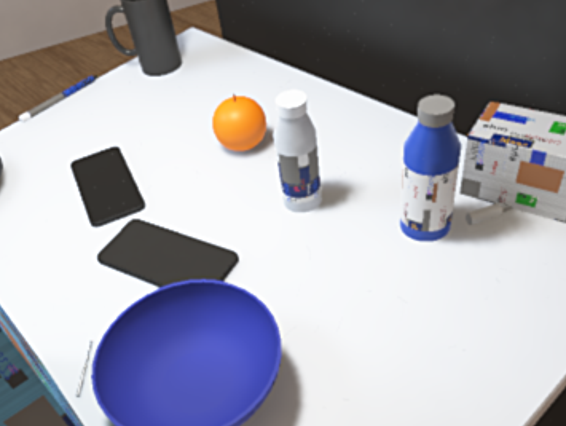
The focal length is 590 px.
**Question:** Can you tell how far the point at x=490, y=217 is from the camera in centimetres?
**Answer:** About 62.0 cm.

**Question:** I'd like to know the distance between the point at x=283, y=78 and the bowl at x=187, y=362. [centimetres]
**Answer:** About 49.2 cm.

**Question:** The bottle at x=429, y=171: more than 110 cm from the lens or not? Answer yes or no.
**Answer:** No.

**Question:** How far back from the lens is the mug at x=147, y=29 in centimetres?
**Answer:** About 88.2 cm.

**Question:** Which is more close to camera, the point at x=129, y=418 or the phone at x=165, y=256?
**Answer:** The point at x=129, y=418.

